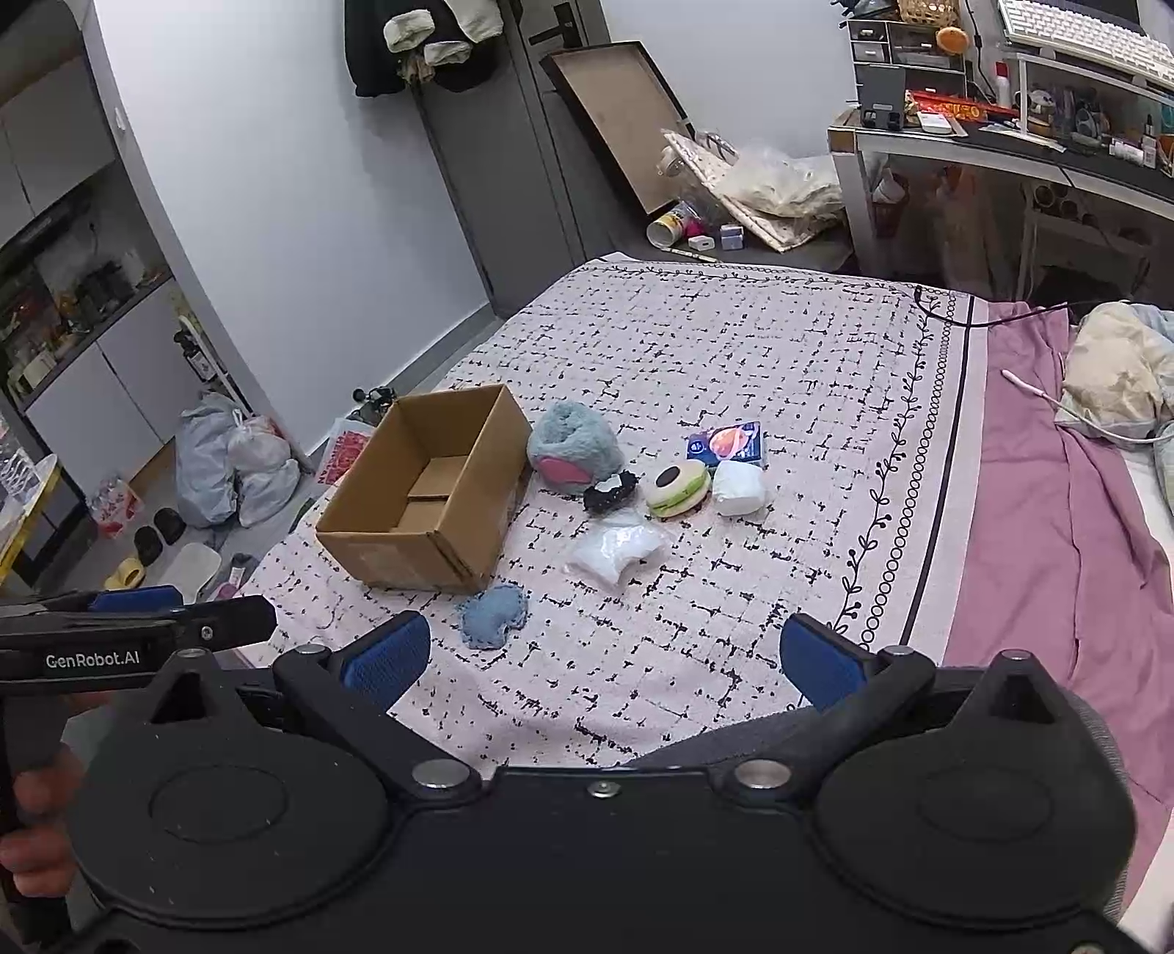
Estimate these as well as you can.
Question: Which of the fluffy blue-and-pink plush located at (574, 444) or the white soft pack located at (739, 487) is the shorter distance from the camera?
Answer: white soft pack

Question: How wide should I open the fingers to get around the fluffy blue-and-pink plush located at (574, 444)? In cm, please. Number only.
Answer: 9

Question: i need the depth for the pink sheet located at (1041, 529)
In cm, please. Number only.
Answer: 35

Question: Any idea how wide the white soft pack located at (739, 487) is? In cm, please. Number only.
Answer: 5

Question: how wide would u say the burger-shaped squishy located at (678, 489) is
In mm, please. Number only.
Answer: 43

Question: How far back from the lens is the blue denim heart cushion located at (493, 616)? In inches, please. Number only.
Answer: 18

